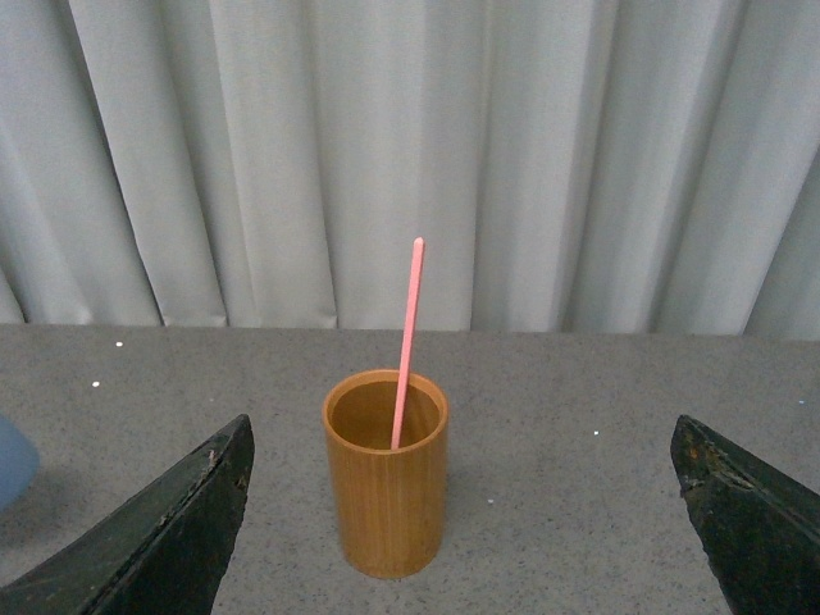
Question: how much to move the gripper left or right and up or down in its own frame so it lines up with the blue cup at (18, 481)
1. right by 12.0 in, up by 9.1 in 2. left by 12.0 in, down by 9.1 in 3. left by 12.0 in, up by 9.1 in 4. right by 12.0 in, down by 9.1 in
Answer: 2

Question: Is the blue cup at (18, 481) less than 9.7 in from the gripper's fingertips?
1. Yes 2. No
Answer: 2

